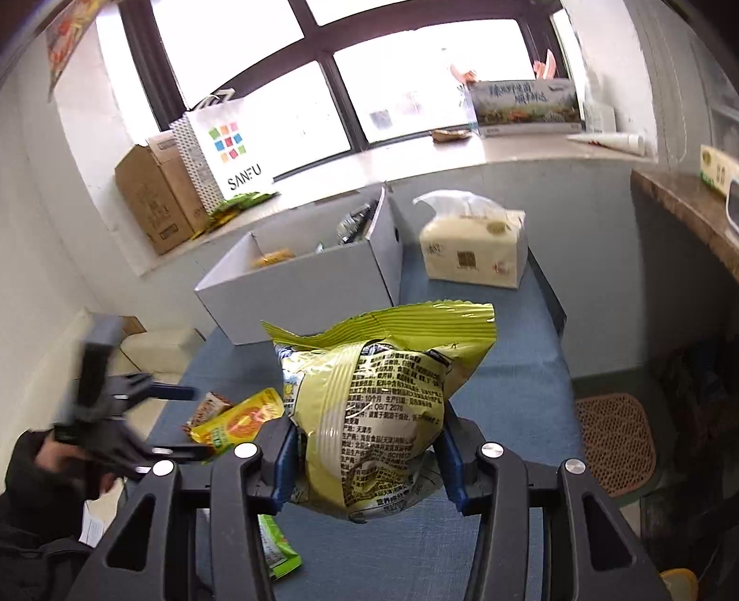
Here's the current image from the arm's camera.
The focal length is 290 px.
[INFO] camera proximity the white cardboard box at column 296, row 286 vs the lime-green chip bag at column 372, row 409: lime-green chip bag
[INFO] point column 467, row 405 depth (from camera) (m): 0.25
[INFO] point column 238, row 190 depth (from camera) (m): 0.88
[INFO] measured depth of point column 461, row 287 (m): 0.38
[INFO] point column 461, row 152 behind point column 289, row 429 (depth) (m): 0.43
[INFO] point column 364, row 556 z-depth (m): 0.16
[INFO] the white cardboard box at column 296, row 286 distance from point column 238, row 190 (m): 0.73
